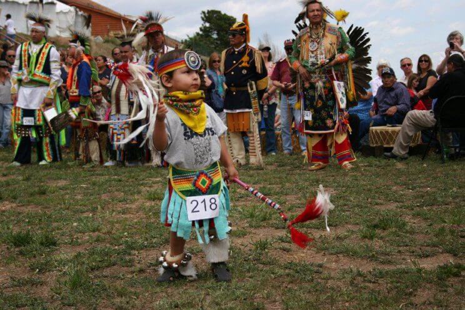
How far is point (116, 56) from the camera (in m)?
10.086
